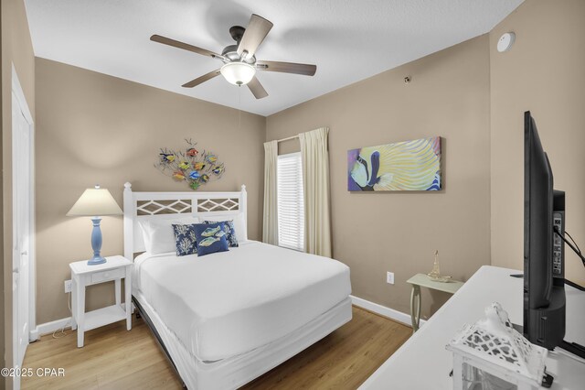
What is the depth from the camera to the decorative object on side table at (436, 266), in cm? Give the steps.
Opposite edges: (435, 250), (450, 281)
Physical span across the view ≈ 32.2 cm
Span in the image = √((450 - 435)² + (281 - 250)²) = 34 px
Focal length ≈ 260 px
Distance from the camera = focal length · physical span / span in the image = 260 · 32.2 / 34 = 246.2 cm
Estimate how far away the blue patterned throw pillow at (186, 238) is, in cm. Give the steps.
Opposite edges: (182, 224), (187, 255)
Physical span across the view ≈ 36.0 cm
Span in the image = √((187 - 182)² + (255 - 224)²) = 31 px
Distance from the camera = focal length · physical span / span in the image = 260 · 36.0 / 31 = 301.9 cm
